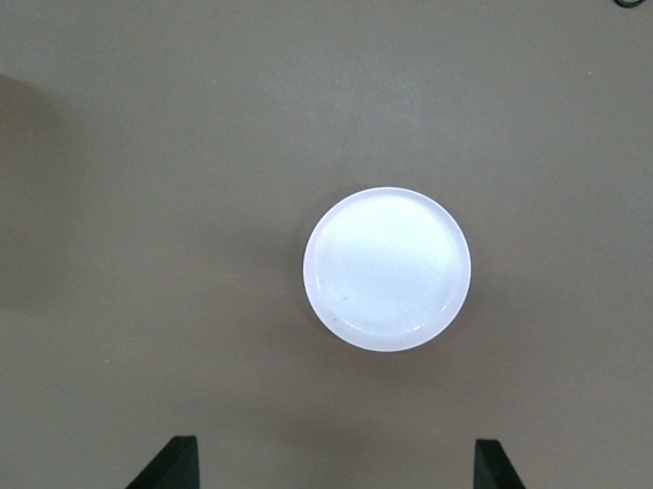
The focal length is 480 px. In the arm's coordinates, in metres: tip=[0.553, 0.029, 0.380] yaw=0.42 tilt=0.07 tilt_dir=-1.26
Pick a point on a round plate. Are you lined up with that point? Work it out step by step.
Round plate: at (387, 257)
Spot straight below the gripper: (361, 270)
Gap right in the picture: about 0.028 m
Gap up in the picture: about 0.015 m
Picture right, in the arm's axes = (cos(yaw), sin(yaw)) = (cos(0.42), sin(0.42)) = (0.913, 0.408)
Picture up, in the arm's axes = (-sin(yaw), cos(yaw)) = (-0.408, 0.913)
Move = gap right * picture right + gap up * picture up = 0.028 * (0.913, 0.408) + 0.015 * (-0.408, 0.913) = (0.019, 0.025) m
Goal = tip + move = (0.553, 0.029) + (0.019, 0.025) = (0.572, 0.054) m
Distance to move = sqrt(0.019^2 + 0.025^2) = 0.031 m
Lined up (within 0.02 m)? 0.031 >= 0.02, so no
